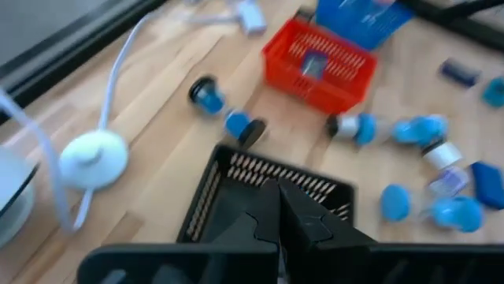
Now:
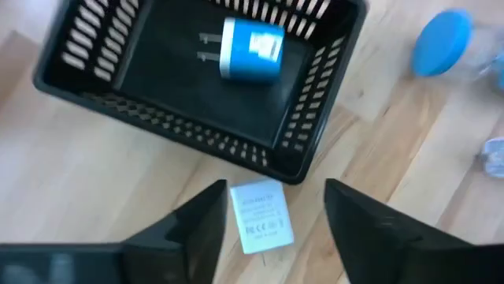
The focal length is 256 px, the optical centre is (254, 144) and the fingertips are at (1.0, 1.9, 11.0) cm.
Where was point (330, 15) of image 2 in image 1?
[333, 191]
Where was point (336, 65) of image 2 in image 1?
[350, 220]
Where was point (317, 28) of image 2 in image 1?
[327, 198]
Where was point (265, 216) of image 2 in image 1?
out of view
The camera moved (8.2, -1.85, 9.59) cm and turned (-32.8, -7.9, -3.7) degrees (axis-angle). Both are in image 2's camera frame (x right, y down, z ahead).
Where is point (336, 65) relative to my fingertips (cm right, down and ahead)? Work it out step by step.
Same point in image 1: (350, 220)
Lens distortion: small
With the camera's turn undone = (350, 220) rotated by (32.8, 7.9, 3.7) degrees = (392, 77)
Shift in x = 392 - 336 = 56 px
Pixels from centre = 392 - 254 = 138 px
Depth = (focal length * move right - pixels from centre * move ahead) / shift = (256 * 8.2 - 138 * 9.59) / 56 = (2099.2 - 1323.42) / 56 = 775.78 / 56 = 13.9 cm
Right of the camera = (x - centre x) * depth / focal length = (336 - 254) * 13.9 / 256 = 4.5 cm
Down from the camera = (y - centre y) * depth / focal length = (65 - 144) * 13.9 / 256 = -4.3 cm
From the fingertips = (right, down, depth) - fingertips = (4.5, -4.3, 13.9) - (1.0, 1.9, 11.0) = (3.5, -6.2, 2.9) cm
Between the fingers? no
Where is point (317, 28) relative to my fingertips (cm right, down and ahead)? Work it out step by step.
Same point in image 1: (327, 198)
Lens distortion: small
With the camera's turn undone = (327, 198) rotated by (32.8, 7.9, 3.7) degrees = (373, 52)
Shift in x = 373 - 317 = 56 px
Pixels from centre = 373 - 254 = 119 px
Depth = (focal length * move right - pixels from centre * move ahead) / shift = (256 * 8.2 - 119 * 9.59) / 56 = (2099.2 - 1141.21) / 56 = 957.99 / 56 = 17.1 cm
Right of the camera = (x - centre x) * depth / focal length = (317 - 254) * 17.1 / 256 = 4.2 cm
Down from the camera = (y - centre y) * depth / focal length = (28 - 144) * 17.1 / 256 = -7.7 cm
From the fingertips = (right, down, depth) - fingertips = (4.2, -7.7, 17.1) - (1.0, 1.9, 11.0) = (3.2, -9.6, 6.1) cm
Between the fingers? no
